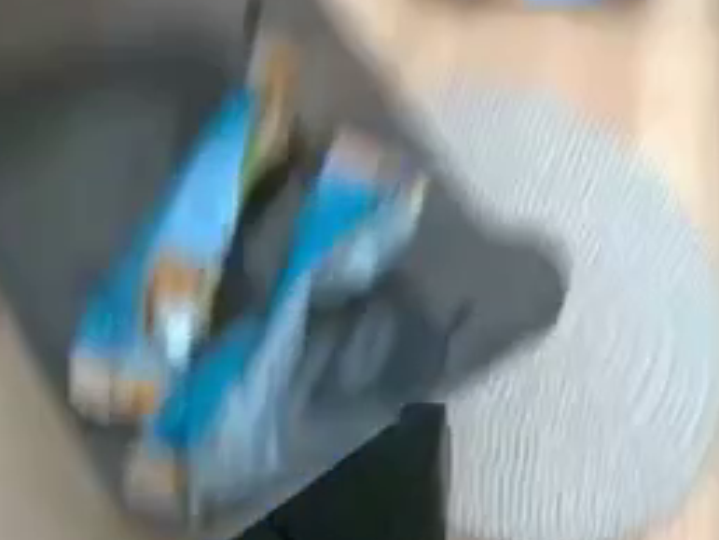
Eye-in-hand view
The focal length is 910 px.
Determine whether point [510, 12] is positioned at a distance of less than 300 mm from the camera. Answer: No
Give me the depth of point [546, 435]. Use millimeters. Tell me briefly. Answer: The camera's distance to point [546, 435] comes out to 340 mm.
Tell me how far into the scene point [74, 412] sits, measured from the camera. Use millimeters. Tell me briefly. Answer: The distance between the lens and point [74, 412] is 296 mm.
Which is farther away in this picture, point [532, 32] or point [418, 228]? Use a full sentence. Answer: Comparing point [418, 228] and point [532, 32], the more distant object is point [532, 32].
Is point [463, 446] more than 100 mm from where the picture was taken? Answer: Yes
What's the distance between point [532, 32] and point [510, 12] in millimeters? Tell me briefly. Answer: Straight-line distance, point [532, 32] to point [510, 12]: 14 mm.
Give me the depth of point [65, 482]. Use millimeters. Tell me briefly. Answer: From the lens, point [65, 482] is about 294 mm away.
